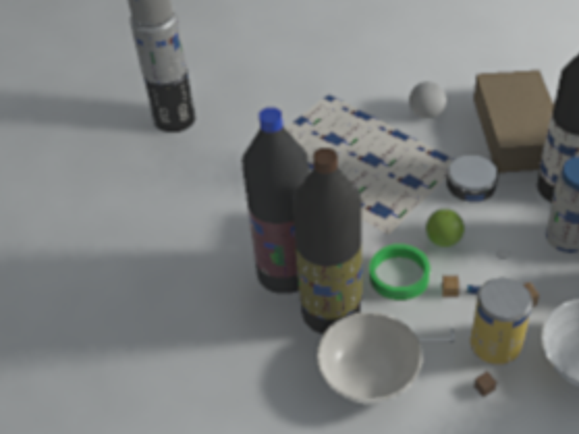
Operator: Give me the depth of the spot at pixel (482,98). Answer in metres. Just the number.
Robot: 1.49
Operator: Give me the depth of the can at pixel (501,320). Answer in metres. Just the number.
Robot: 1.10
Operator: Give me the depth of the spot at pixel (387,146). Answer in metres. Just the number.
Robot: 1.50
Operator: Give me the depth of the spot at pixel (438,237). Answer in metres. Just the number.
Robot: 1.30
